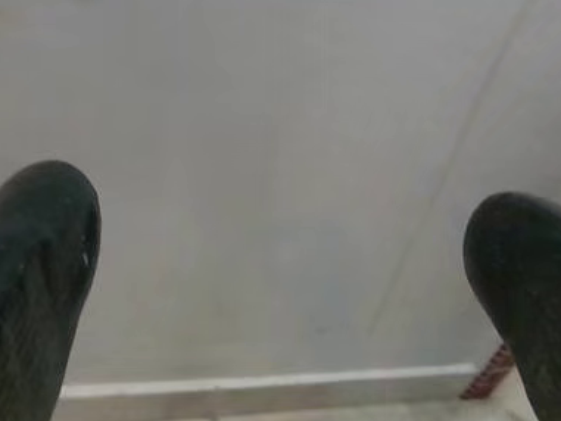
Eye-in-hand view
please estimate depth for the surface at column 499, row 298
9.7cm
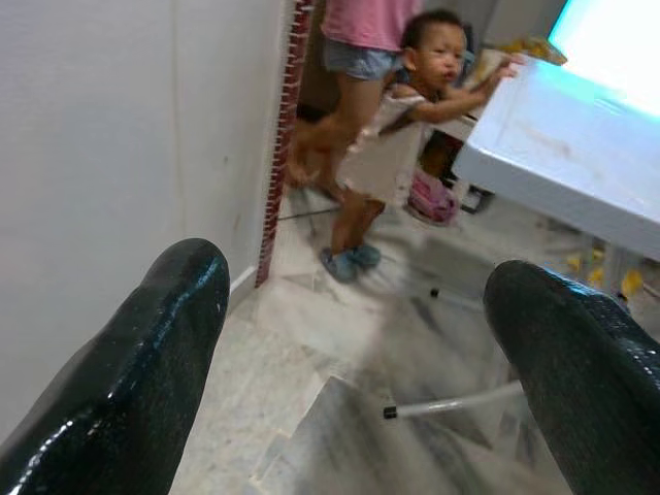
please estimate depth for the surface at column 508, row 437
99.6cm
